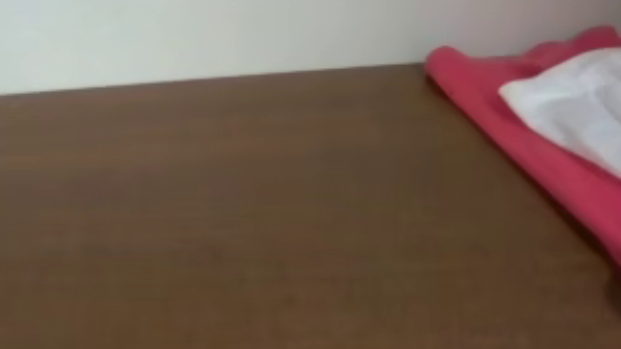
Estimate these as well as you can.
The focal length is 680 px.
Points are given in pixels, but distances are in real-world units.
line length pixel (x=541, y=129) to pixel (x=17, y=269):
36 centimetres
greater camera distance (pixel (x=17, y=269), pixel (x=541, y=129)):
Pixel (x=541, y=129)
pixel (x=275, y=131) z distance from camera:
53 centimetres
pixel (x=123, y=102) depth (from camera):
58 centimetres
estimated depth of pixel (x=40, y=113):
57 centimetres
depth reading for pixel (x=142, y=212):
44 centimetres
